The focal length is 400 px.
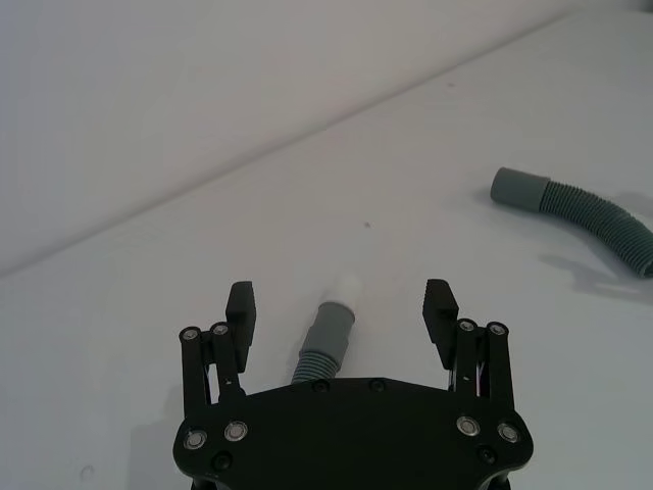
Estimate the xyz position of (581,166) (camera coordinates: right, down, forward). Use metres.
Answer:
(0.236, -0.073, 0.367)

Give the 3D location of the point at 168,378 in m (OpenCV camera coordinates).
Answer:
(-0.108, 0.091, 0.276)

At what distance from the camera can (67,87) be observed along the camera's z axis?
30.0cm

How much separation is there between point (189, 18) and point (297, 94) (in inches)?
5.70

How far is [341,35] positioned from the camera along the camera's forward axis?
0.450 m

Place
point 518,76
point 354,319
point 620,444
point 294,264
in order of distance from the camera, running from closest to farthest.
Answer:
point 620,444 < point 354,319 < point 294,264 < point 518,76

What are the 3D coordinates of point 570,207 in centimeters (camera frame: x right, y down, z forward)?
(18.5, -2.9, 30.0)

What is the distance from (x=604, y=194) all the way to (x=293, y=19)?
33.1cm

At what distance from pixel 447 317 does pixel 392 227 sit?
0.203 meters

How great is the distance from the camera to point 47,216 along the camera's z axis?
337 millimetres

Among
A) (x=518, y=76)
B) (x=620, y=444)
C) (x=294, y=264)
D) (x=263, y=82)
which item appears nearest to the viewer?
(x=620, y=444)

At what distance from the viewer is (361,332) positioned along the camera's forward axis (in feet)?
0.923

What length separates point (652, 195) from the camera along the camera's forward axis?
12.99 inches

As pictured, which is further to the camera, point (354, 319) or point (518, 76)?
point (518, 76)

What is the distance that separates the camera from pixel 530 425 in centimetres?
21.7

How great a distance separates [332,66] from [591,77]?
1.028ft

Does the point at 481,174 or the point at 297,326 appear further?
the point at 481,174

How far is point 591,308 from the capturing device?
10.28 inches

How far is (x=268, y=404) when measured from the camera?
10.2 cm

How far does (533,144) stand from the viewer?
0.400 meters

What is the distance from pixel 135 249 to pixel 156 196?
0.058 meters

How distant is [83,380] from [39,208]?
149 millimetres
